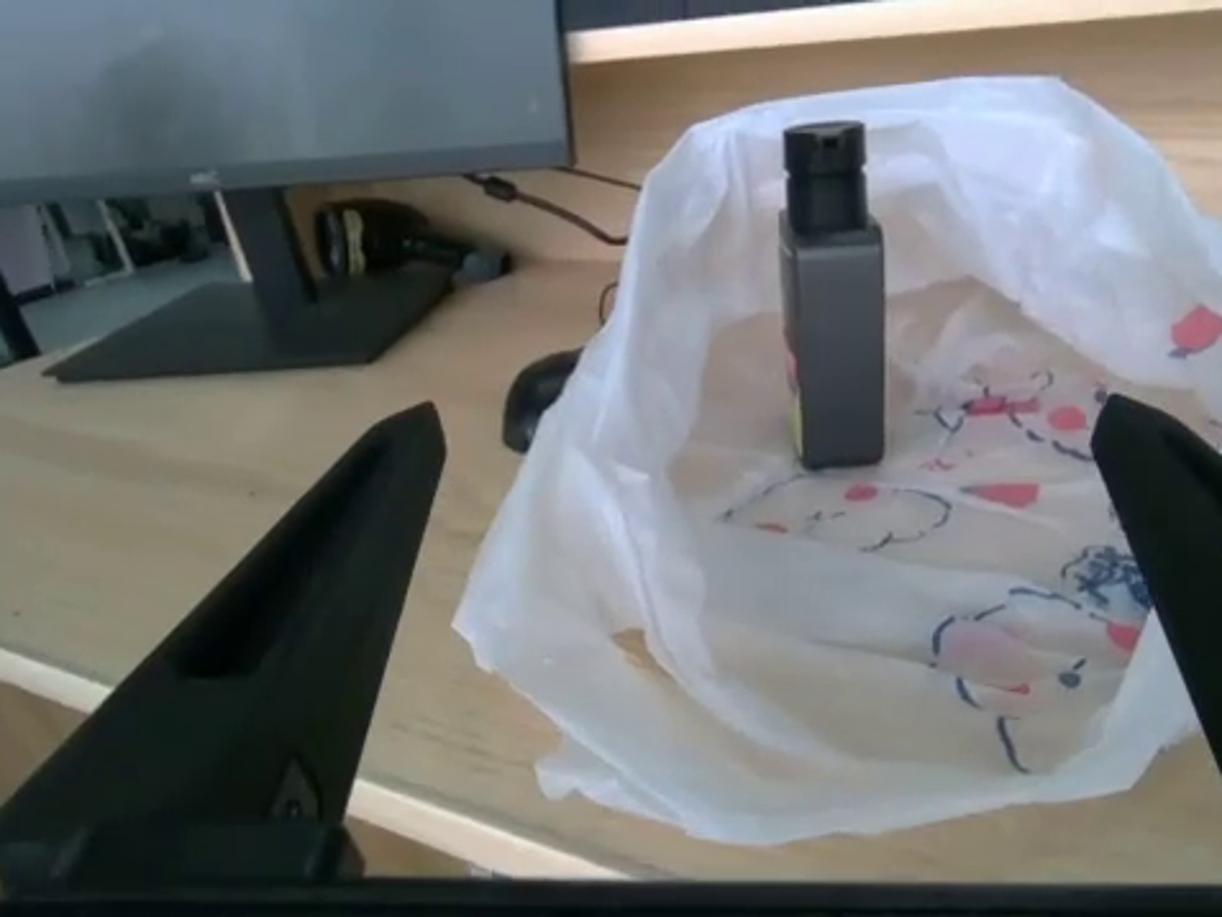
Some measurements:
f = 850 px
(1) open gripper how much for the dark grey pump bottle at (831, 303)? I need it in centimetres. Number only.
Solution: 3.9
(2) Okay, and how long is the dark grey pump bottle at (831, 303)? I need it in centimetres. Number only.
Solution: 14.0
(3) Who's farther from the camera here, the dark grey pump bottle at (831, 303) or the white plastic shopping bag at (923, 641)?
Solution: dark grey pump bottle
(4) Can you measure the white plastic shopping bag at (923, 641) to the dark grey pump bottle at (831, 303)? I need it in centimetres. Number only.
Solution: 14.2
